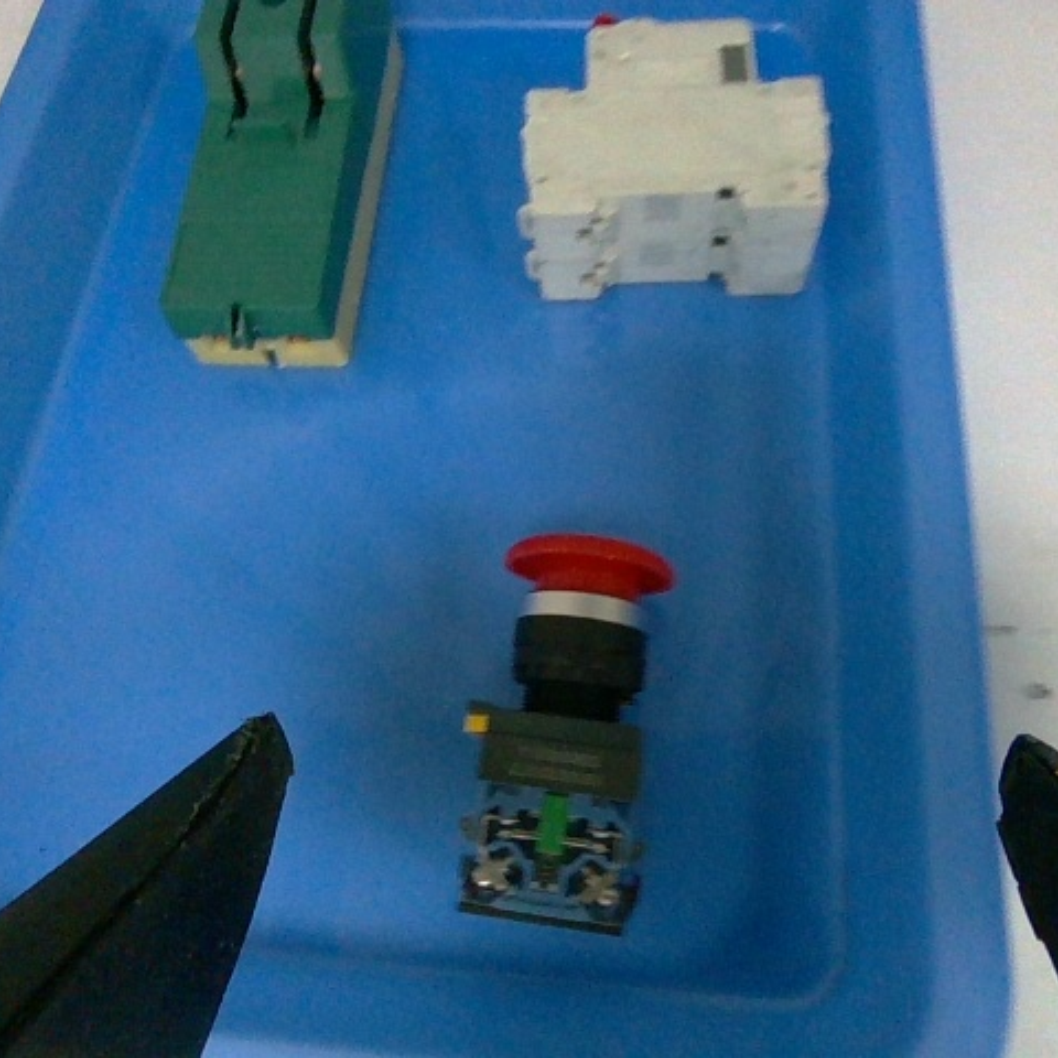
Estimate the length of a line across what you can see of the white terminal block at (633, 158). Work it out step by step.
Physical size ≈ 7.7 cm
Edges: (523, 162), (829, 153)
Size in the image = √((829 − 523)² + (162 − 153)²) = 306 px
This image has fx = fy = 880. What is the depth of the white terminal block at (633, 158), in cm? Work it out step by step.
Depth = focal length × physical size / size in the image = 880 × 7.7 / 306 = 22.1 cm
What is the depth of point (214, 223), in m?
0.23
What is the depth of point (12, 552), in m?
0.23
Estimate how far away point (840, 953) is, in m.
0.18
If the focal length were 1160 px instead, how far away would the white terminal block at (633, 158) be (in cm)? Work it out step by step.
Depth = focal length × physical size / size in the image = 1160 × 7.7 / 306 = 29.2 cm
